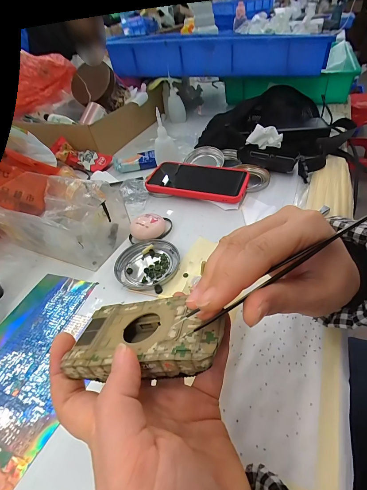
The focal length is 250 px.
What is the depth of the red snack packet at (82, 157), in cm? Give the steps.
Edges: (51, 145), (109, 167)
Physical size ≈ 12.5 cm
Size in pixels = √((109 − 51)² + (167 − 145)²) = 62 px
Distance = focal length × physical size ÷ size in pixels = 250 × 12.5 ÷ 62 = 50.4 cm
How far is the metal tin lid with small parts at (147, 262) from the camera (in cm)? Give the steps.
Edges: (114, 264), (179, 264)
Physical size ≈ 8.3 cm
Size in pixels = 179 − 114 = 65 px
Distance = focal length × physical size ÷ size in pixels = 250 × 8.3 ÷ 65 = 31.9 cm
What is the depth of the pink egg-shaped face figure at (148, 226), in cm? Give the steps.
Edges: (130, 226), (166, 226)
Physical size ≈ 5.1 cm
Size in pixels = 166 − 130 = 36 px
Distance = focal length × physical size ÷ size in pixels = 250 × 5.1 ÷ 36 = 35.4 cm
